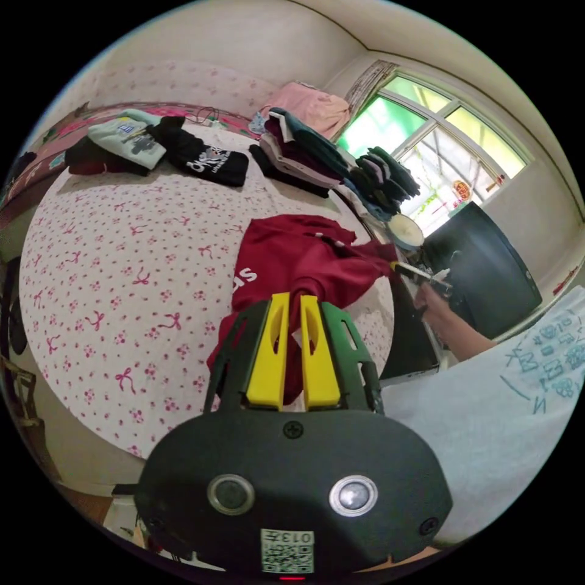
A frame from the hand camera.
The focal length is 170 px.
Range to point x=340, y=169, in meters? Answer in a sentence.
Point x=340, y=169 sits 0.635 meters from the camera.

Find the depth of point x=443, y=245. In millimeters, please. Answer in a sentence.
Point x=443, y=245 lies at roughly 988 millimeters from the camera.

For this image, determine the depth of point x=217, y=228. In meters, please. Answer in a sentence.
The estimated depth of point x=217, y=228 from the camera is 0.331 meters.

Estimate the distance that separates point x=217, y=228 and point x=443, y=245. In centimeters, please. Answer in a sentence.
The distance of point x=217, y=228 from point x=443, y=245 is about 149.4 centimeters.

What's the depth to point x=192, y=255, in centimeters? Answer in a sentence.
Measured from the camera, point x=192, y=255 is 27.2 centimeters away.

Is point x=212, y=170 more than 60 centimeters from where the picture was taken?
No.

